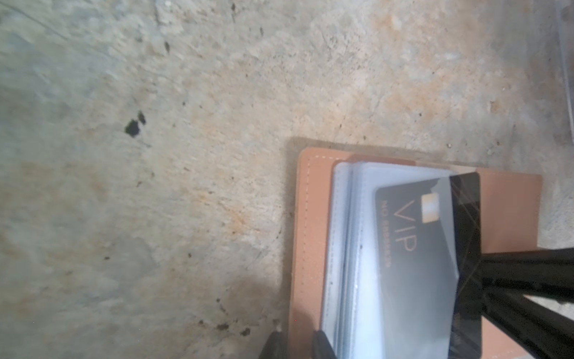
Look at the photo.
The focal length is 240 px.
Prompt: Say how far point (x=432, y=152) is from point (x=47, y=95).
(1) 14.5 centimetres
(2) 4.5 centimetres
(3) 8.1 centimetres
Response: 1

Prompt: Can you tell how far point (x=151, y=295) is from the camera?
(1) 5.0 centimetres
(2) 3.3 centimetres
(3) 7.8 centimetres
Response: 3

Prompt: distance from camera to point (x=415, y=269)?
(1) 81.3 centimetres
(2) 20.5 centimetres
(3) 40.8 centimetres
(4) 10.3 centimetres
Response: 4

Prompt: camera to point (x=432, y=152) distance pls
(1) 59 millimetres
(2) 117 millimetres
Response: 2

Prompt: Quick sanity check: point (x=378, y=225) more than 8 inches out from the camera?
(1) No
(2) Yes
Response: 1

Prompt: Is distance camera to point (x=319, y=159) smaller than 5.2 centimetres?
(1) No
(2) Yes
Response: 1

